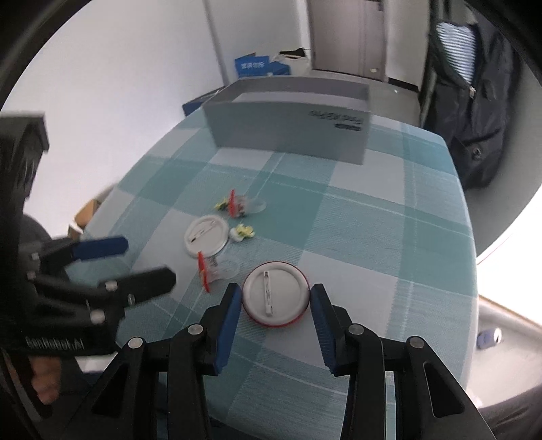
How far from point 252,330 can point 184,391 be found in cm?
8.5

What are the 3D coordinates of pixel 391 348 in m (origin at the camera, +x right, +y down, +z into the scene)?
(0.045, 0.045, 0.065)

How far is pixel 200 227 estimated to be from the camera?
0.175 meters

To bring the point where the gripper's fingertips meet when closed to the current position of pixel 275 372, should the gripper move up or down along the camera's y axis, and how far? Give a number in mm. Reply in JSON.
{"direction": "down", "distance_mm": 49}

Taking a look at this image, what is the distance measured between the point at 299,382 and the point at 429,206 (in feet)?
0.598

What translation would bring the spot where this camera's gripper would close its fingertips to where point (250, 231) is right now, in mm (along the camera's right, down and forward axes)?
(-22, -39, 36)

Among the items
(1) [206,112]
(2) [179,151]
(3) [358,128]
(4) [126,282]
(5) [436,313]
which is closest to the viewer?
(4) [126,282]

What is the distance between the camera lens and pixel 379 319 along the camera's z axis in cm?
11.8

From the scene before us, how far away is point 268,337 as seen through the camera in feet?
0.402

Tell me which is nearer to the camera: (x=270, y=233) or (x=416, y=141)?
(x=270, y=233)

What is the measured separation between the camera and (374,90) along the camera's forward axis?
1.379m

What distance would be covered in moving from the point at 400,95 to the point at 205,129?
6.423ft

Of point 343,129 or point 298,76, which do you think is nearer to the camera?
point 343,129

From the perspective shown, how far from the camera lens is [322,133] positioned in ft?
0.592

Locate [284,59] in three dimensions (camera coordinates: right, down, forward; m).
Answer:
(0.049, -1.196, 1.044)

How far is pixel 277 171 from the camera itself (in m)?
0.203

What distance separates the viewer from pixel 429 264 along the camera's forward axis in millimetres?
130

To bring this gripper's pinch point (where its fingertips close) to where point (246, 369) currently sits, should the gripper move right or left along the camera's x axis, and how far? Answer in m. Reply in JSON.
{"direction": "left", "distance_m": 0.021}

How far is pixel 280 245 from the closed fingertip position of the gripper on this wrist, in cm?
4.1

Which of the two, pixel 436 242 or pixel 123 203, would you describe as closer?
pixel 436 242

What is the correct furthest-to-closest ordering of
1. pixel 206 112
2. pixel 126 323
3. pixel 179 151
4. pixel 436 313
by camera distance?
pixel 179 151 → pixel 206 112 → pixel 126 323 → pixel 436 313

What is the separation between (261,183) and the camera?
0.196 m

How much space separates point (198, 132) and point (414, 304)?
0.336m

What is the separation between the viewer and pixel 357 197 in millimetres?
174

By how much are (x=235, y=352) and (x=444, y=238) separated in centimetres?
18.8

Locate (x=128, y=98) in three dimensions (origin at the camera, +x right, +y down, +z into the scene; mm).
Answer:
(-670, -616, 608)

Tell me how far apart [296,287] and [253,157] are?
0.159 meters
